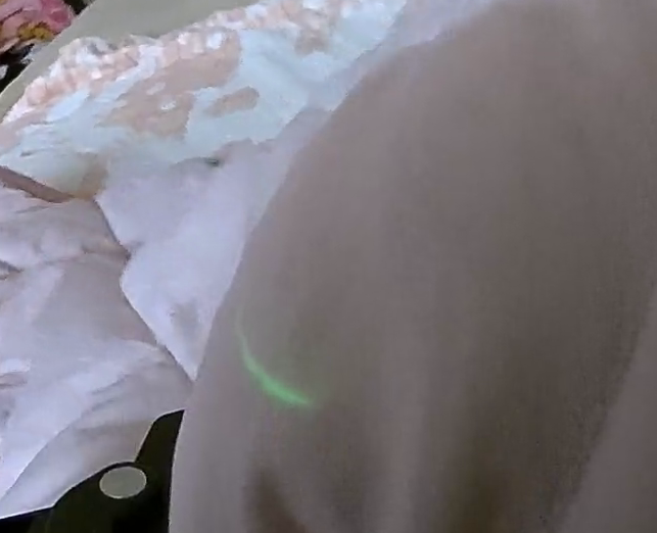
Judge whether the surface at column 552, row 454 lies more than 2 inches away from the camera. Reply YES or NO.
YES
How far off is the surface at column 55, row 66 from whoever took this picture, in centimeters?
about 76.9 centimeters
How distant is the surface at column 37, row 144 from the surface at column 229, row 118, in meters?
about 0.292 meters
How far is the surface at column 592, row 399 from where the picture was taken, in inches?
about 2.7 inches
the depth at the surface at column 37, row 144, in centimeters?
about 68.0 centimeters
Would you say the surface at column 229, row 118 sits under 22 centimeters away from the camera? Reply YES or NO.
NO
